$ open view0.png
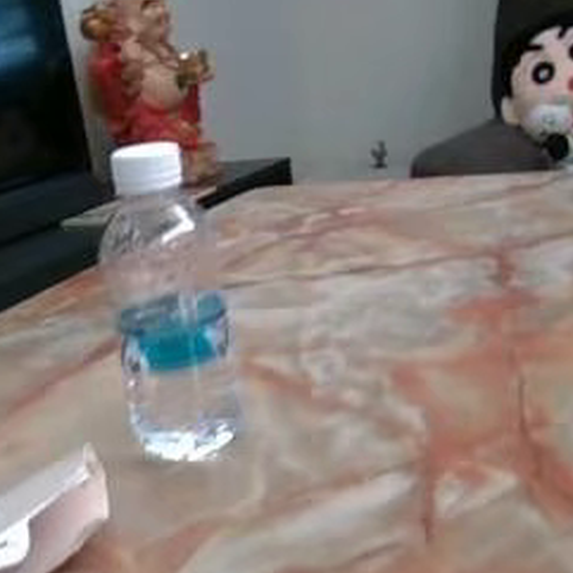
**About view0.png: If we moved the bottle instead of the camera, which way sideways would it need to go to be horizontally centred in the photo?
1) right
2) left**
1

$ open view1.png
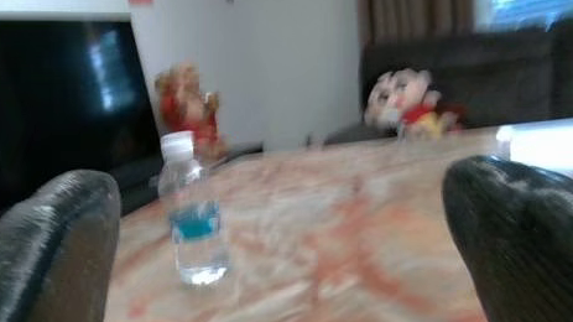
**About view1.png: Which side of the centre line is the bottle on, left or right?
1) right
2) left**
2

